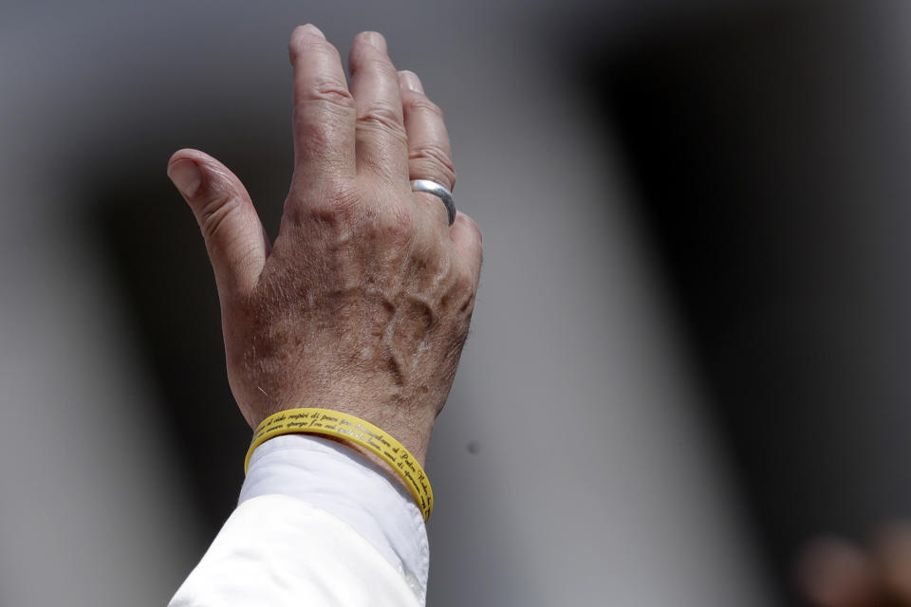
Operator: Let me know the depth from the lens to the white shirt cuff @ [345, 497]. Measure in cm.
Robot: The camera is 34 cm from the white shirt cuff @ [345, 497].
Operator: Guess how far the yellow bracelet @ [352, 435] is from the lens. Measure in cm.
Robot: It's about 35 cm away.
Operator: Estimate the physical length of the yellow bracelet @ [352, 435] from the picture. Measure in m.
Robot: About 0.07 m, I think.
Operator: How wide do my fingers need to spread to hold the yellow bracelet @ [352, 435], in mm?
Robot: Around 10 mm, I'd say.
